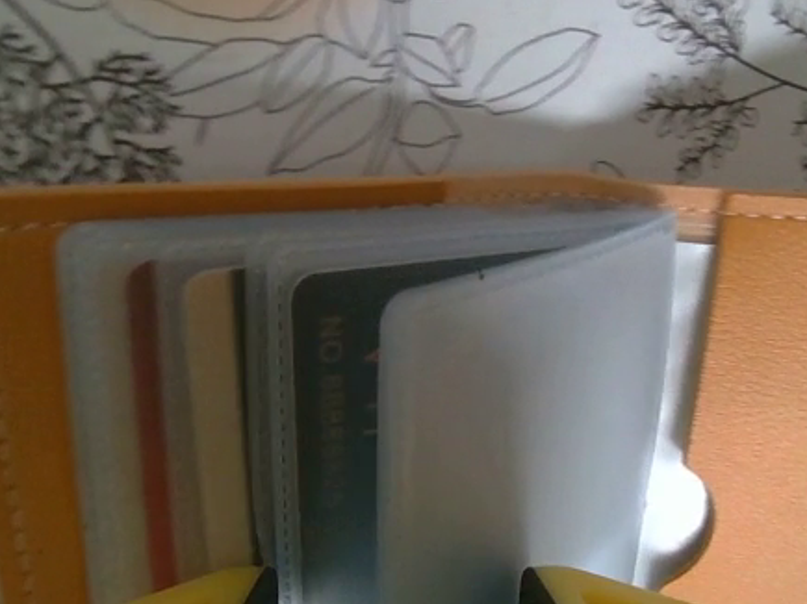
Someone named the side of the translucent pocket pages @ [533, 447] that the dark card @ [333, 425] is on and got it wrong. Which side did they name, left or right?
right
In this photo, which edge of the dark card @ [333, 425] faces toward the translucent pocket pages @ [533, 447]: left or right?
right
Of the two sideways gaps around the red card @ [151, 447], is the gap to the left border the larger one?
no
